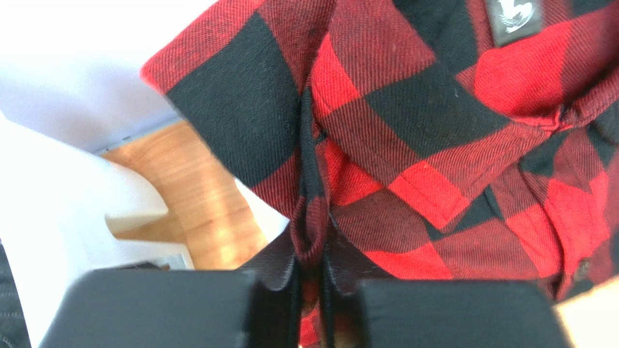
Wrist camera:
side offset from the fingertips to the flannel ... 35 millimeters to the right
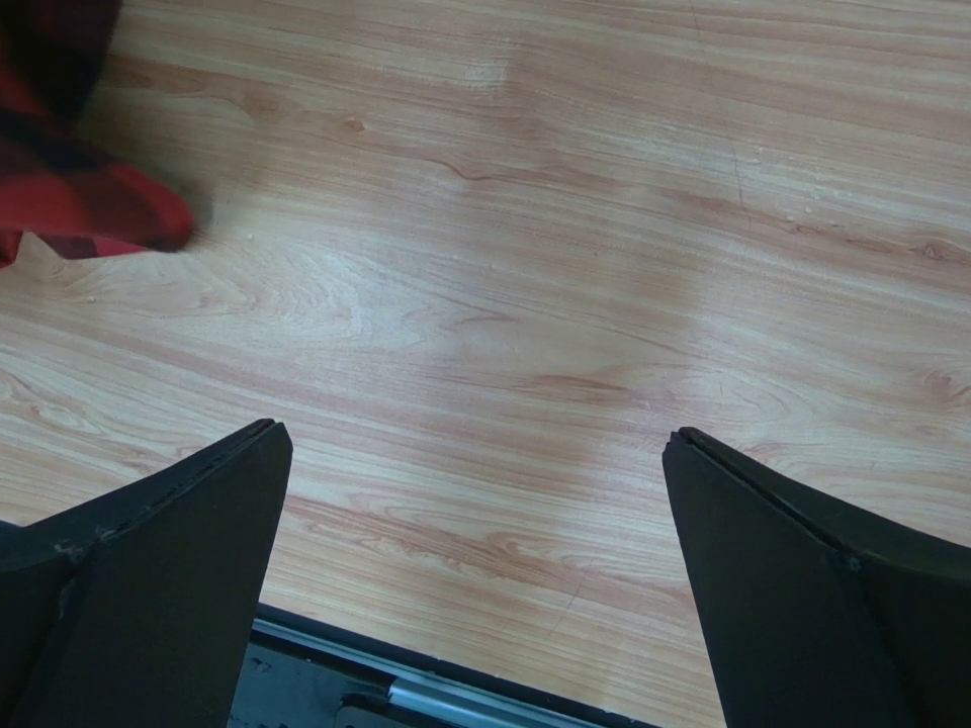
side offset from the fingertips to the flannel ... 220 millimeters to the left
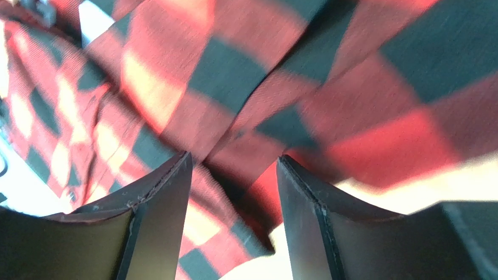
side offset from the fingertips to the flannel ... 43 millimeters to the right
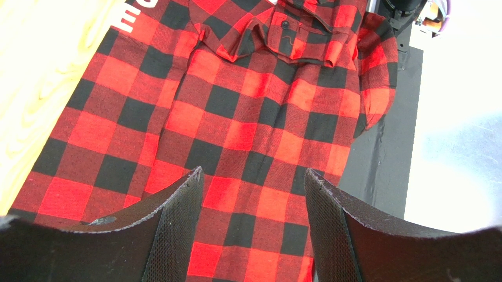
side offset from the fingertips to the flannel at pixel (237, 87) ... 25 millimeters to the left
